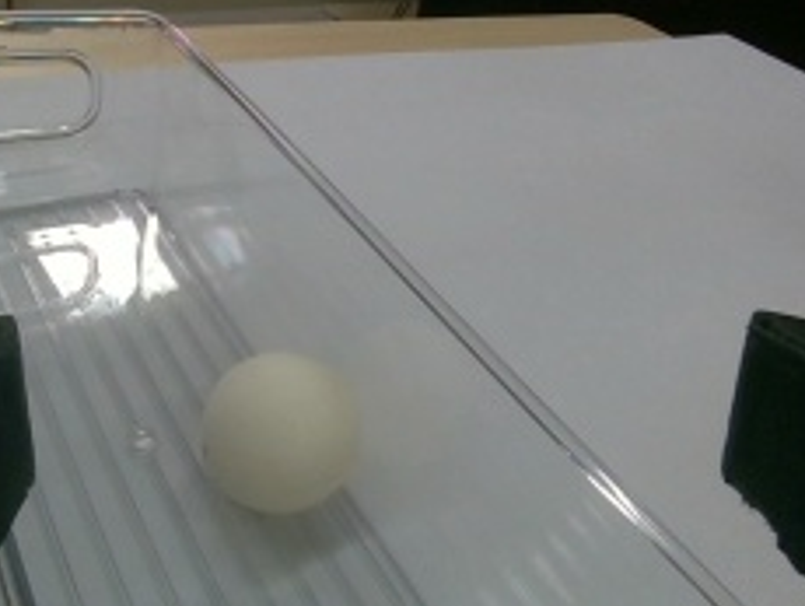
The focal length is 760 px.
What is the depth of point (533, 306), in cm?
30.1
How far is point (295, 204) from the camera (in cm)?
32.6
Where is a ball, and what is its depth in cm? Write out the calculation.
Pixel: (281, 432)
Edge pixels: (280, 352), (280, 513)
Apparent span = 513 − 352 = 161 px
Actual span ≈ 4.0 cm
Distance = focal length × actual span ÷ apparent span = 760 × 4.0 ÷ 161 = 18.9 cm
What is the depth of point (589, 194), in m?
0.382
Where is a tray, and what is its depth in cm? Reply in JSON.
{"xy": [5, 26], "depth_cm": 24.6}
